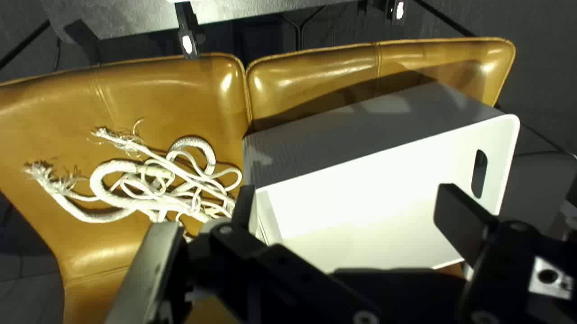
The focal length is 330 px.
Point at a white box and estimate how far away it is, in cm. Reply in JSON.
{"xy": [371, 171], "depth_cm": 62.7}
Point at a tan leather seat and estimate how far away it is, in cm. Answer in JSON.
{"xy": [195, 97], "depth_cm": 52.4}
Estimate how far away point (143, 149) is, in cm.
56.4
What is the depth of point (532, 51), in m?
1.395
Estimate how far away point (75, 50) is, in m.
1.115
